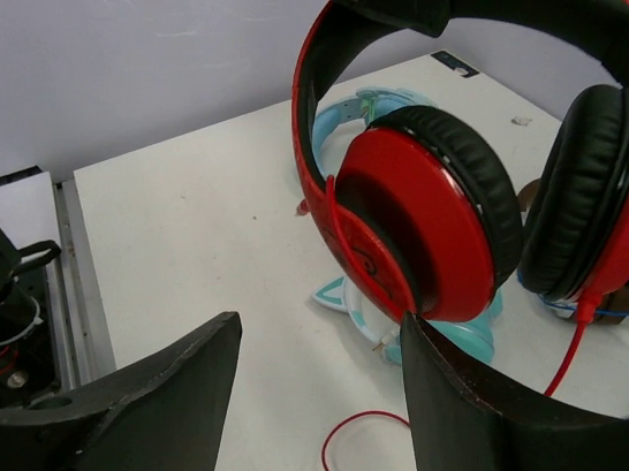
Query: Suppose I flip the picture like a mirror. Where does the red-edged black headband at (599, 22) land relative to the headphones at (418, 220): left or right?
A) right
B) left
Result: B
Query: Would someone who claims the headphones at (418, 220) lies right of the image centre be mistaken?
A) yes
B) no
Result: B
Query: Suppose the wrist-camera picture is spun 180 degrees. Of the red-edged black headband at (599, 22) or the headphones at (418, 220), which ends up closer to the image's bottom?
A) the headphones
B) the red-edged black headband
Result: B
